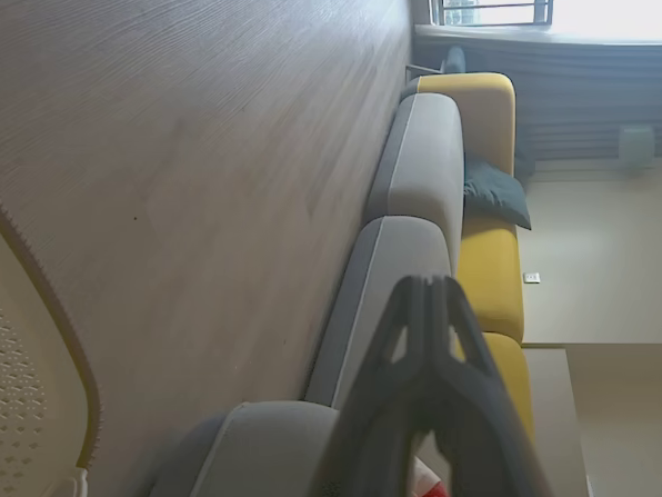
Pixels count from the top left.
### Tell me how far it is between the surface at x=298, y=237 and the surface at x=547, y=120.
Just about 2.9 m.

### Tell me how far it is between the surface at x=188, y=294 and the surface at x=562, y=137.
Just about 3.4 m.

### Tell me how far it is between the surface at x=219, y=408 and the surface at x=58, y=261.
Just about 0.5 m.

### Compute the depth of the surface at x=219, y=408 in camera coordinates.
It's roughly 1.1 m from the lens.

